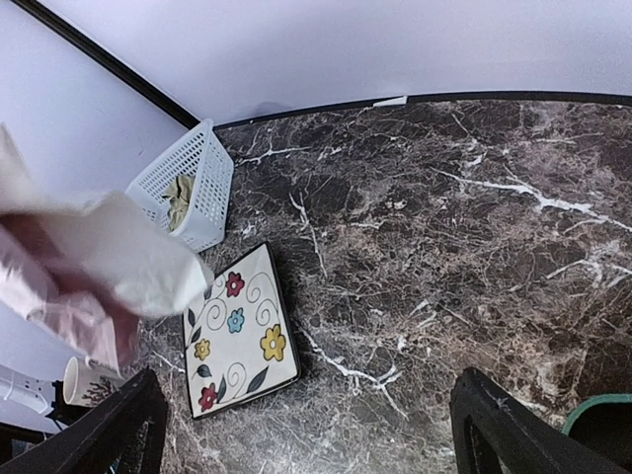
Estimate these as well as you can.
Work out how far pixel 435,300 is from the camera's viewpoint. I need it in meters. Maybe 0.321 meters.
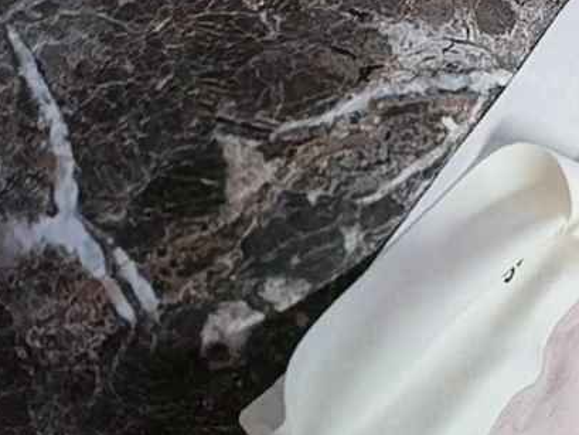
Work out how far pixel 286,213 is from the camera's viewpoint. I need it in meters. Maybe 0.108 meters.
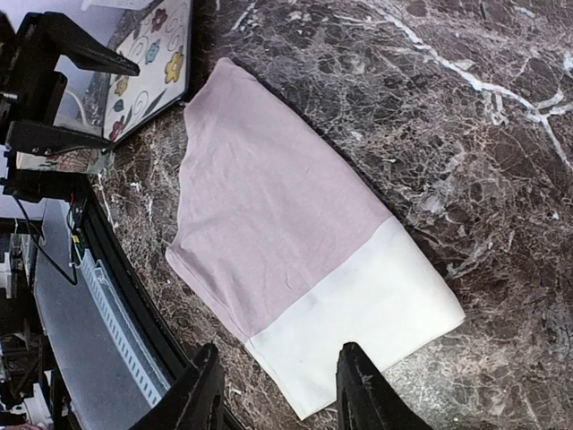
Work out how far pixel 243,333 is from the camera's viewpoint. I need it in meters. Maybe 0.239 meters.
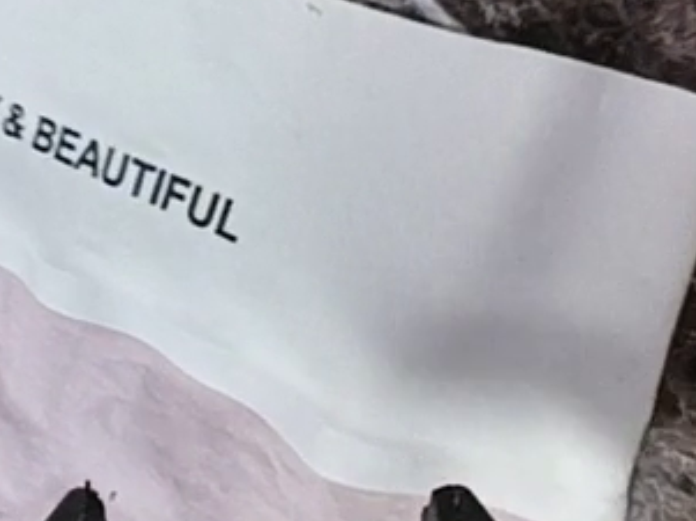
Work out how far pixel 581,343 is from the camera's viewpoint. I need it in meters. Maybe 0.122 meters.
